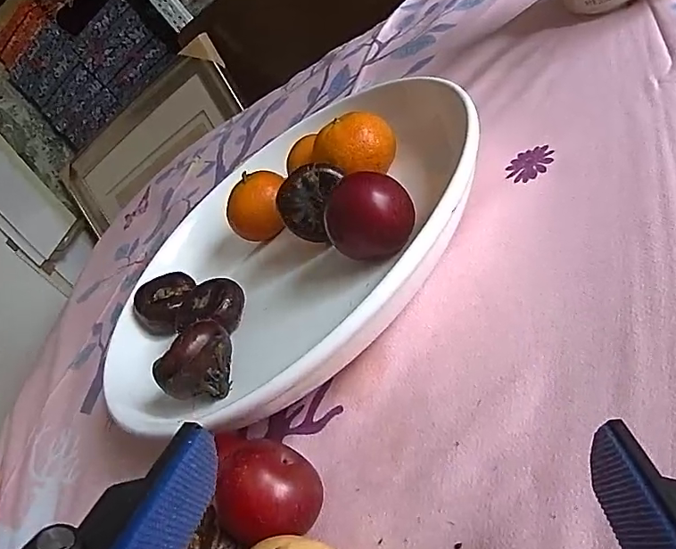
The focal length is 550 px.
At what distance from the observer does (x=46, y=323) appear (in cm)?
140.4

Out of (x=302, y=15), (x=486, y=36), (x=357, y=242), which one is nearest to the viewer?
(x=357, y=242)

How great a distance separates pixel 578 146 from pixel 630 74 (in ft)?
0.193

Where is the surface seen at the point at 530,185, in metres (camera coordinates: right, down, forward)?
(0.086, -0.040, 0.234)

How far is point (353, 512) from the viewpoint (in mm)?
180

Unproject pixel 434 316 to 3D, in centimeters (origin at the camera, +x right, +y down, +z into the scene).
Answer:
(3.9, 1.7, 21.9)

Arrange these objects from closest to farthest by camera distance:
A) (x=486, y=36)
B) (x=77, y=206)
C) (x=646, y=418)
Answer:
(x=646, y=418), (x=486, y=36), (x=77, y=206)

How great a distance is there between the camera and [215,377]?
252mm

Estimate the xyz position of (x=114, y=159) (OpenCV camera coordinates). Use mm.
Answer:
(-622, -315, 1408)

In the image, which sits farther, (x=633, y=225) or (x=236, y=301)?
(x=236, y=301)

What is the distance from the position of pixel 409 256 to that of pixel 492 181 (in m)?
0.089

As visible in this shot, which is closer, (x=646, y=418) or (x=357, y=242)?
(x=646, y=418)

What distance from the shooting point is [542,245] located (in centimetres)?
20.6

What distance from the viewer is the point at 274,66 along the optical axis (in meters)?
1.221

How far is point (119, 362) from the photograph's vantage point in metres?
0.313

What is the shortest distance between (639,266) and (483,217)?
3.40 inches

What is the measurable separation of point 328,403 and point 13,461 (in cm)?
37.0

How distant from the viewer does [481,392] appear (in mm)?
180

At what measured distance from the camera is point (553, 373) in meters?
0.165

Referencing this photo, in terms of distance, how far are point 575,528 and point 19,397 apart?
554 mm

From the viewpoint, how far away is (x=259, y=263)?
339 millimetres

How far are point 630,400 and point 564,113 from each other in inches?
6.63

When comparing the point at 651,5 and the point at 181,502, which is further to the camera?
the point at 651,5
